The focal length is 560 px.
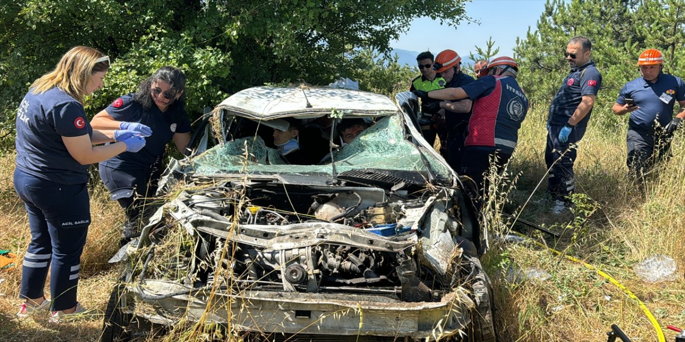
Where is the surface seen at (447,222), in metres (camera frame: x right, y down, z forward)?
(0.69, 0.34, 3.69)

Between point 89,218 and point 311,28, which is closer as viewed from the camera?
point 89,218

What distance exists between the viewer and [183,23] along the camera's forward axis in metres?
6.60

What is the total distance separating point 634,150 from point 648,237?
1651mm

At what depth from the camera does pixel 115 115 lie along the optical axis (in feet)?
15.4

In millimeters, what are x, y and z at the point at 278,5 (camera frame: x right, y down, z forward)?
(-711, -1833, 6203)

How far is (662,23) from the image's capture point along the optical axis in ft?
32.4

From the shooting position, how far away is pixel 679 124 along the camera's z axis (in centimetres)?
629

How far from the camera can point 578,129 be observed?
6266 millimetres

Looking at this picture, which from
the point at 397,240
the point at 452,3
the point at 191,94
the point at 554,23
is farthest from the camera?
the point at 554,23

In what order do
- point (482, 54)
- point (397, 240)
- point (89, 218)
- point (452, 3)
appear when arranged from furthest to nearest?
point (482, 54)
point (452, 3)
point (89, 218)
point (397, 240)

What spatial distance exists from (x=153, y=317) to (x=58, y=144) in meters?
1.44

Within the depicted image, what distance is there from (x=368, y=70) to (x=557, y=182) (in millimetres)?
2946

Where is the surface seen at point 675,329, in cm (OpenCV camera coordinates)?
(221, 105, 374)

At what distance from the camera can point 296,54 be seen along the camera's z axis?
6.26 m

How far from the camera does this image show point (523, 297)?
400 cm

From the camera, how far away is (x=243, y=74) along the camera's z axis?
6.75m

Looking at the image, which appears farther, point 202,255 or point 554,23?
point 554,23

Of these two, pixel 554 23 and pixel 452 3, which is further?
pixel 554 23

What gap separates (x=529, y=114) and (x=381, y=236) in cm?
760

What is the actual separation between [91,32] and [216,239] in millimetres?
4007

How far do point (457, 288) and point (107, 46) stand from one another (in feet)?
17.4

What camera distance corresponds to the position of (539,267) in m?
4.73
